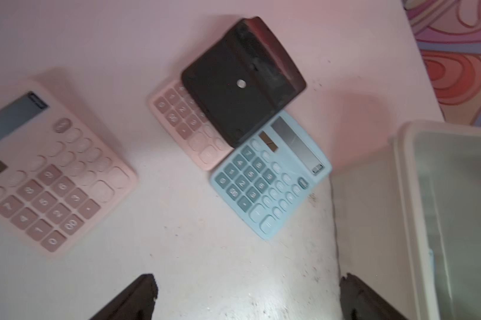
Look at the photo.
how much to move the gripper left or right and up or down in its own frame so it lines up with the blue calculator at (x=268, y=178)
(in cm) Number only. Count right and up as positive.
(3.2, -4.4)
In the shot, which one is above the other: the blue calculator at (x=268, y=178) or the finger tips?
the blue calculator at (x=268, y=178)
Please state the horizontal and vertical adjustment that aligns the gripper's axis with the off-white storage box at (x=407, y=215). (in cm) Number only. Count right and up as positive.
(16.3, -3.7)
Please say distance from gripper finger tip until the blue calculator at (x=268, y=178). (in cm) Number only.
19.5
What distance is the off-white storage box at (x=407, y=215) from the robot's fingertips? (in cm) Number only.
19.4
